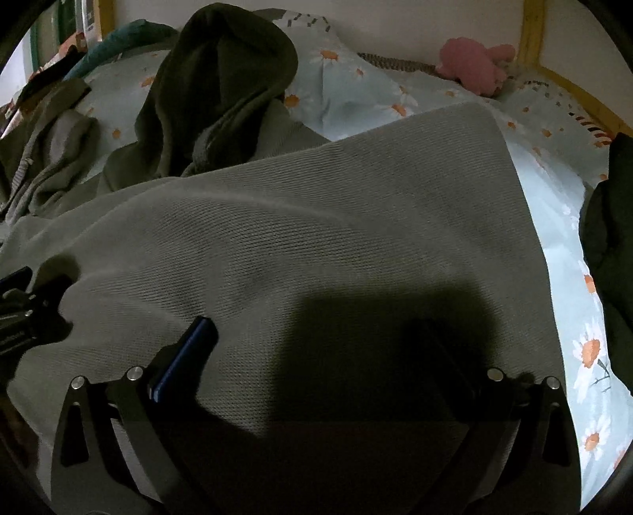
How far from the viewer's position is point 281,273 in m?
0.10

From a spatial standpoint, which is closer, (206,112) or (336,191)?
(336,191)

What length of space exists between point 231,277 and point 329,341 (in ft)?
0.16

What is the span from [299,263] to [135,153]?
0.22 metres

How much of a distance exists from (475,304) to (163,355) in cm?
13.1

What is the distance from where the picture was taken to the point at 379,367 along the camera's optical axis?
0.281 feet

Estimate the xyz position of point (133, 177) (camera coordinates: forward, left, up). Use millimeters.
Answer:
(171, 170, 74)

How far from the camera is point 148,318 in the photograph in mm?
96

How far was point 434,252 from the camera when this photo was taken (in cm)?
10.0

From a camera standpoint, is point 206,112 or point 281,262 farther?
point 206,112

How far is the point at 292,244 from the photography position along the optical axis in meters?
0.10

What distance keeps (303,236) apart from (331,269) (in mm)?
18

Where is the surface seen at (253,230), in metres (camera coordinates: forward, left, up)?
(0.103, 0.027, 0.011)

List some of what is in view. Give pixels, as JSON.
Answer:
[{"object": "pink plush toy", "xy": [470, 63]}]

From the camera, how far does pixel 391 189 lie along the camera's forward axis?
0.11 metres

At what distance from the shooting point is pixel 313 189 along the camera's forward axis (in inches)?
4.26

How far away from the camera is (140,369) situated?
0.06 m

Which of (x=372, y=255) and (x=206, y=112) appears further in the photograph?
(x=206, y=112)
